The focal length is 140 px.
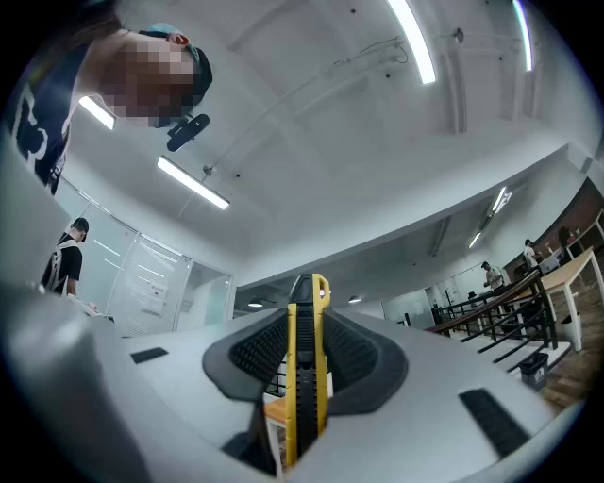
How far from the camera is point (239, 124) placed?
1886 mm

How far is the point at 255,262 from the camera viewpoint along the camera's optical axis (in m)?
3.16

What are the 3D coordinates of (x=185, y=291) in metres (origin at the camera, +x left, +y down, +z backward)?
(2.313, 0.996, -2.239)

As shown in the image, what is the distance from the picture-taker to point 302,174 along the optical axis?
2.74 m

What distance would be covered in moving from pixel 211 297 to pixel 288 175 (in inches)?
123.35

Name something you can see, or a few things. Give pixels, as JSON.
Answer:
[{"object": "knife", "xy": [307, 377]}]

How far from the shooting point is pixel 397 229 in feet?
5.36

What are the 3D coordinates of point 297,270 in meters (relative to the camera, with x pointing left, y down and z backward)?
(0.103, 0.521, -2.434)

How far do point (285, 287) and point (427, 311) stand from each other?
301.00 inches

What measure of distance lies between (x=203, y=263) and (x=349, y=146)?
3.67 m

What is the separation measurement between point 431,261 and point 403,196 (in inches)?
245.61

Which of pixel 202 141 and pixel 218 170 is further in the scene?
pixel 218 170

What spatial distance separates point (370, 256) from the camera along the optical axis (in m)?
5.34

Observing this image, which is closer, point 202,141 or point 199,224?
point 202,141

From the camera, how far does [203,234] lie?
9.621 ft

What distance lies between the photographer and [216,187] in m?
2.74

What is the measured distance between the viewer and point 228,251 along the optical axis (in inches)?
129.24

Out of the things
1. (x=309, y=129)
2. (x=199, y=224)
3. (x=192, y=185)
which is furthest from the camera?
(x=199, y=224)
